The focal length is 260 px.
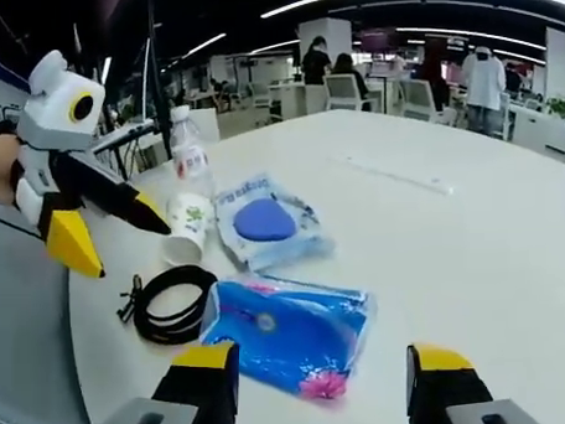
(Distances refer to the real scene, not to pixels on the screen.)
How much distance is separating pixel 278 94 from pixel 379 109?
6.851 ft

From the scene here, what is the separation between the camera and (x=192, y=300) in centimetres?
26.3

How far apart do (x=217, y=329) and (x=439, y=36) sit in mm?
3753

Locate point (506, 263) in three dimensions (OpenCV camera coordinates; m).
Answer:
(0.266, 0.058, 0.224)

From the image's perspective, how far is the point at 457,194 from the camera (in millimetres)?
378

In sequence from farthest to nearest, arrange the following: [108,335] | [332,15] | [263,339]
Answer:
[332,15], [108,335], [263,339]

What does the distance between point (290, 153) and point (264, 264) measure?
0.422 m

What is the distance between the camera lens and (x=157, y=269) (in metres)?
0.316

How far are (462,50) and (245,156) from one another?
3285mm

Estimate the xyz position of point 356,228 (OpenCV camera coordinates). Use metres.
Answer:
(0.097, 0.022, 0.333)

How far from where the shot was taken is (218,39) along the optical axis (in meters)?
4.766

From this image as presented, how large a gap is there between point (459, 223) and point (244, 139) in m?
0.706

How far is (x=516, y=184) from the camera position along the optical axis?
1.274ft

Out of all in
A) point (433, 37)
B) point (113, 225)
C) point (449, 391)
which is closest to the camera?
point (449, 391)

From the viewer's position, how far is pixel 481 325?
0.170 meters

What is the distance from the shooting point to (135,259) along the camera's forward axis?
1.125 feet

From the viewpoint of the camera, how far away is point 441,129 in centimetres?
78.3

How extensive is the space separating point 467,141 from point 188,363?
2.877ft

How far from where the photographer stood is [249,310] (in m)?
0.211

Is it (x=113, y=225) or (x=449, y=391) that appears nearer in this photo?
(x=449, y=391)

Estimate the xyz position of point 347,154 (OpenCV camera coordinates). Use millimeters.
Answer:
(150, -138, 592)

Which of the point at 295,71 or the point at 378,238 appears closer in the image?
the point at 378,238

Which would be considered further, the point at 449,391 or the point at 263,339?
the point at 263,339
